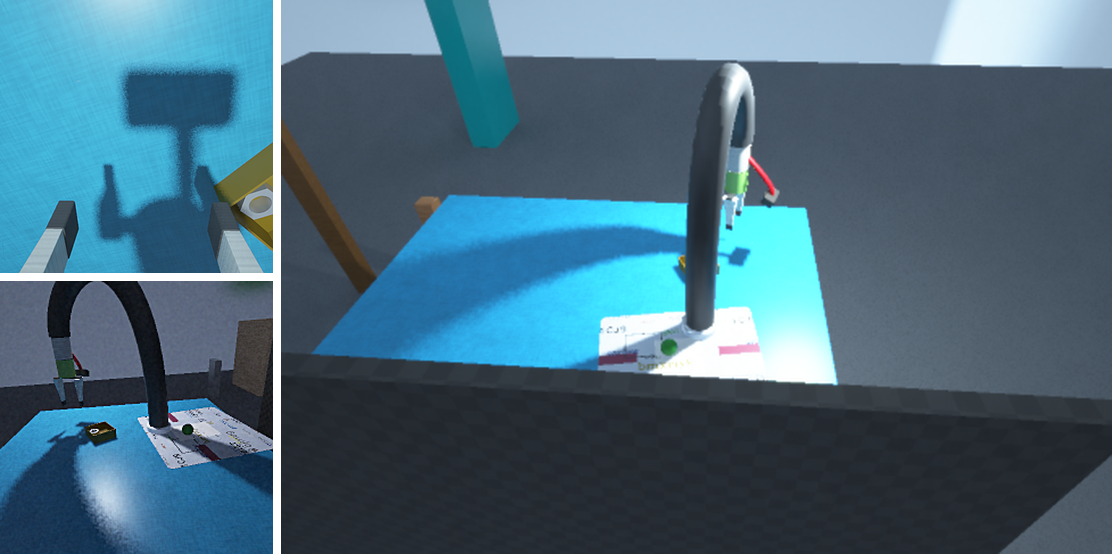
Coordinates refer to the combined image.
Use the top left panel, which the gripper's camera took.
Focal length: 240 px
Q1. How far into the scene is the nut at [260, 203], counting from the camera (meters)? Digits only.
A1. 0.225

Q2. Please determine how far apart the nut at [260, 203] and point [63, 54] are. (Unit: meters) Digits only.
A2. 0.219

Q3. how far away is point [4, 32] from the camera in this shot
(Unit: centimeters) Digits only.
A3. 17.6

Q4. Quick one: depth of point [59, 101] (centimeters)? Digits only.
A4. 19.7

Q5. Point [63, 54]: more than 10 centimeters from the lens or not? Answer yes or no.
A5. Yes

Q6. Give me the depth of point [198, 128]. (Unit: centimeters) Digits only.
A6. 20.3

